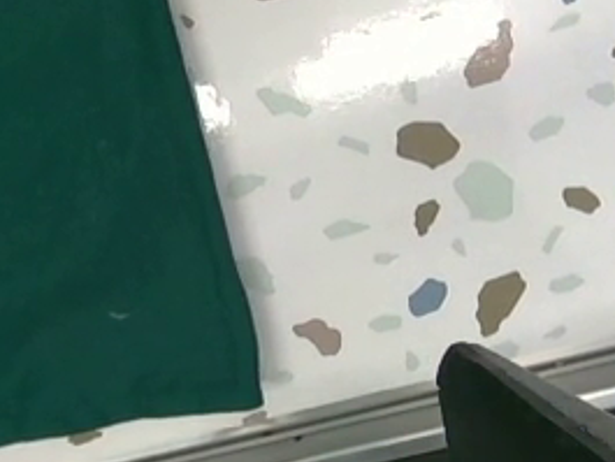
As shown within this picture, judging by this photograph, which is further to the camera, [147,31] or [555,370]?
[555,370]

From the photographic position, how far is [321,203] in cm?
31.9

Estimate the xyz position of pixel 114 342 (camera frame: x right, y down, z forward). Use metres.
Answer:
(-0.070, 0.041, 0.327)

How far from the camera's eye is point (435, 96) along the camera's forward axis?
30.9 cm

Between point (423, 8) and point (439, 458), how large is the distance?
171 millimetres

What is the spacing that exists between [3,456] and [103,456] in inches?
1.56

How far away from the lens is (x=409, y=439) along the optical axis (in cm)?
36.0

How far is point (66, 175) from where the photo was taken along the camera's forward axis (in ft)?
0.99

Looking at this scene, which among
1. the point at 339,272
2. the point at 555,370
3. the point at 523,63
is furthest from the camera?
the point at 555,370

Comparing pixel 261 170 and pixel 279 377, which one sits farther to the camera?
pixel 279 377

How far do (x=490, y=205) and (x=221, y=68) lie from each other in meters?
0.10

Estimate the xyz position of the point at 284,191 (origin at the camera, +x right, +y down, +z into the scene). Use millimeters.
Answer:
(-9, -13, 316)

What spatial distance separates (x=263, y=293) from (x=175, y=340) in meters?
0.04

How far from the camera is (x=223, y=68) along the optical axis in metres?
0.30

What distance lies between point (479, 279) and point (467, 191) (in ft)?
0.11

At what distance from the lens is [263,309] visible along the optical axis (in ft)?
1.09

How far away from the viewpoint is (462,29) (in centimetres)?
30.1

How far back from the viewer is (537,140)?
0.32 m

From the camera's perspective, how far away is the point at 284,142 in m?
0.31

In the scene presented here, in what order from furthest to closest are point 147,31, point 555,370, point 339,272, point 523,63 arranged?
point 555,370 → point 339,272 → point 523,63 → point 147,31

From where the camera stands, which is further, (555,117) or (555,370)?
(555,370)

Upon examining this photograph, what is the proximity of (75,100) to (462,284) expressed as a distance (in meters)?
0.15

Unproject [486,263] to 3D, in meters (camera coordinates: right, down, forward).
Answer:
(0.062, 0.012, 0.334)
